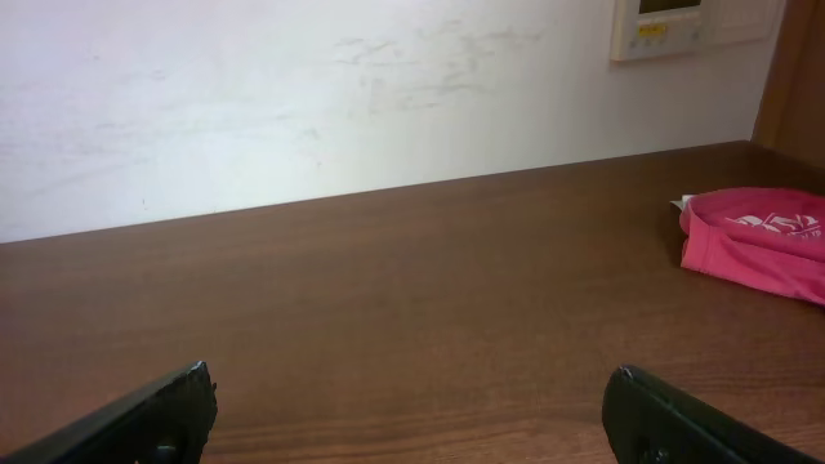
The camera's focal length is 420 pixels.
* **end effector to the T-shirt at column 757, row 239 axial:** 0.26 m
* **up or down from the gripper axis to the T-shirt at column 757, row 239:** Down
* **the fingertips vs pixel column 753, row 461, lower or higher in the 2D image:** Higher
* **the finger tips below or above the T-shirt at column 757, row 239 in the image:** Below
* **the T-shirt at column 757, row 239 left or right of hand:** Right
